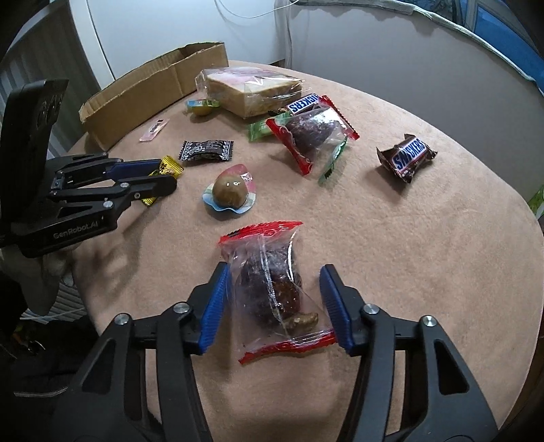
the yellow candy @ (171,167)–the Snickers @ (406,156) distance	21.1 cm
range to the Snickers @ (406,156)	14.9 cm
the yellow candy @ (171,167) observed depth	17.3 cm
